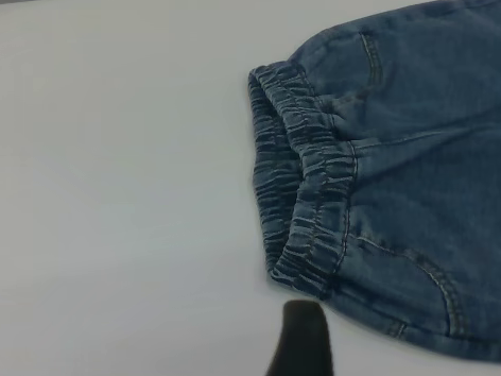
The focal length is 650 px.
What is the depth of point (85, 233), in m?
0.526
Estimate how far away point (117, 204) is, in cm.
54.1
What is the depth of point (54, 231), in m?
0.528
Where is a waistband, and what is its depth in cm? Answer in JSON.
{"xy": [306, 197], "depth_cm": 52.4}
